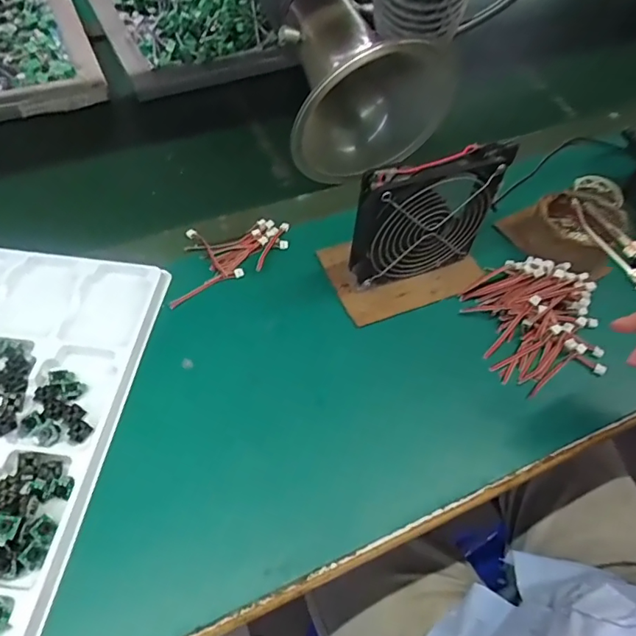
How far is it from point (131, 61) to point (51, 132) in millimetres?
136

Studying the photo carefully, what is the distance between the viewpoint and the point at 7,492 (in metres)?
0.345

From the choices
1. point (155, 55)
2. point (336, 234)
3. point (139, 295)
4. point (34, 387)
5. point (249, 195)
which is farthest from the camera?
point (155, 55)

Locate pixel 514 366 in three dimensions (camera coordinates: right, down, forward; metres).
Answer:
(0.171, 0.042, 0.434)

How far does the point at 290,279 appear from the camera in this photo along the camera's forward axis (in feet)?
1.567

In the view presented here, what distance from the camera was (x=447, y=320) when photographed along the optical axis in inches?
18.22

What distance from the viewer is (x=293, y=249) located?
1.651ft

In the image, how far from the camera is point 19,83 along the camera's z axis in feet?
2.009

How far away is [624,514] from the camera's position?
0.570 m

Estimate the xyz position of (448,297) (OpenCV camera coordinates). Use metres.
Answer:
(0.125, -0.019, 0.477)

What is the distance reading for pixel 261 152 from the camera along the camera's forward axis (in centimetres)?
59.8

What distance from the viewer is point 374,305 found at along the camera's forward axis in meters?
0.462

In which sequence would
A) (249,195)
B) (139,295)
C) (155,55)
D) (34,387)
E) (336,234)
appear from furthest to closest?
(155,55) → (249,195) → (336,234) → (139,295) → (34,387)

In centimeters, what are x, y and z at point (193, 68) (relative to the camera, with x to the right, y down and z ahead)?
(-16.2, -32.6, 65.3)

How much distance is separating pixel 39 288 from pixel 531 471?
442 millimetres

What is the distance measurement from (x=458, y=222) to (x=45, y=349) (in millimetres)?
367

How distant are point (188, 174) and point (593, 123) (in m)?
0.532

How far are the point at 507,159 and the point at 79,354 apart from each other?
0.389m

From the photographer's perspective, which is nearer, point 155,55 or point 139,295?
point 139,295

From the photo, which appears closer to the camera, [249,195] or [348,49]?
[348,49]

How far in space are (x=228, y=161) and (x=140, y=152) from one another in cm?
9.5

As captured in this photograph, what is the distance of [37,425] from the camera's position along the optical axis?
0.376 m

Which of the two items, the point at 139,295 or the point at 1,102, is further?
the point at 1,102
